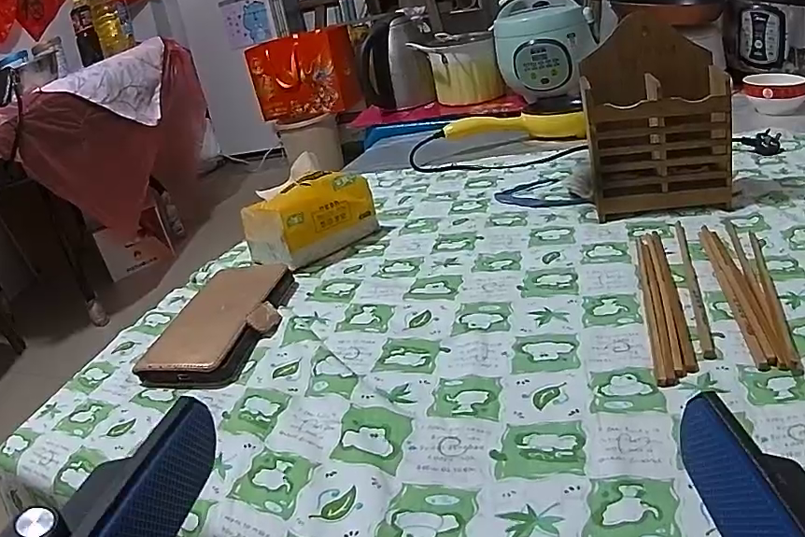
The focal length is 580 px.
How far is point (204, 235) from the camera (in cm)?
207.9
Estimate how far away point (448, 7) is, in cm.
231.4
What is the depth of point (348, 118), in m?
2.250
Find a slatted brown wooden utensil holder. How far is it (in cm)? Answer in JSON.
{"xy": [658, 102], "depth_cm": 50.7}
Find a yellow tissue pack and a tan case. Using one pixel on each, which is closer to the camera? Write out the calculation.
Yellow tissue pack: at (316, 216), depth ≈ 56.1 cm
Tan case: at (206, 343), depth ≈ 40.8 cm
Compare the depths: 40.8 < 56.1
Answer: tan case
